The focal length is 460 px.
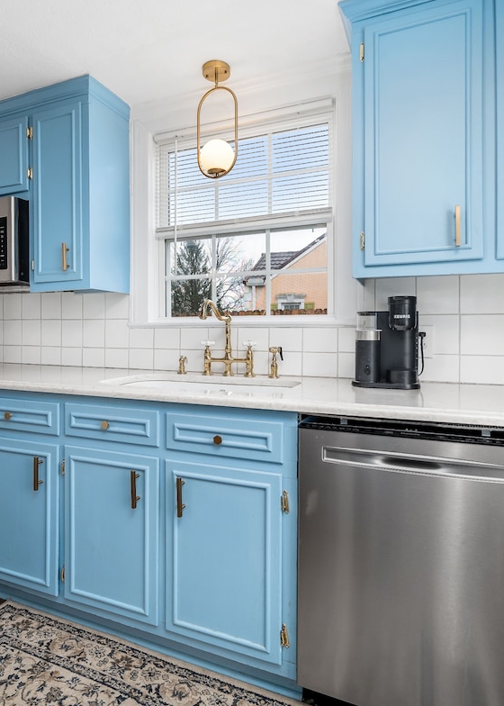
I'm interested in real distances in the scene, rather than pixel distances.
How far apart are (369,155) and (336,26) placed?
629 mm

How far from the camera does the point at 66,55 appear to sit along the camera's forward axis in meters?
2.14

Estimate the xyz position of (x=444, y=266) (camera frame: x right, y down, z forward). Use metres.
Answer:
(0.69, -0.31, 1.68)

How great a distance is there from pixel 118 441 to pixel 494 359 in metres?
1.54

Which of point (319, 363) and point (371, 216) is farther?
point (319, 363)

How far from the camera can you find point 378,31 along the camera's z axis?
5.79 ft

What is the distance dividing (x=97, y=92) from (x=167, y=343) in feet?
4.33

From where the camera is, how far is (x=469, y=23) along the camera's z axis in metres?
1.64

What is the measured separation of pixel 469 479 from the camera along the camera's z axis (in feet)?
4.09

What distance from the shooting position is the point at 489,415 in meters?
1.24

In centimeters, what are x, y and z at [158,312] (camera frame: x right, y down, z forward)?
(-53, -23, 263)

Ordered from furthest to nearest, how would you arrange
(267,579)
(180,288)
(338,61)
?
(180,288) → (338,61) → (267,579)

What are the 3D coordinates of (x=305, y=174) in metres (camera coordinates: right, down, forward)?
(0.26, -0.88, 2.31)

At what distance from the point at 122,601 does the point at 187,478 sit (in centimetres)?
58

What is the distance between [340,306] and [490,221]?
722mm

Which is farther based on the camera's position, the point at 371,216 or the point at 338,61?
the point at 338,61

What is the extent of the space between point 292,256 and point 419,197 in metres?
0.78

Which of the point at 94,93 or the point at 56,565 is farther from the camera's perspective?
the point at 94,93

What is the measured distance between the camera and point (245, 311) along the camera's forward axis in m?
2.42

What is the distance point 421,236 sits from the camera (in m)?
1.70

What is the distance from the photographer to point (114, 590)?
5.77 ft

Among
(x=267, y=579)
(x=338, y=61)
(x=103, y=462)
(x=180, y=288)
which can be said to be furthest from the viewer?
(x=180, y=288)

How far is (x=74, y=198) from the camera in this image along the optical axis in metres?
2.36
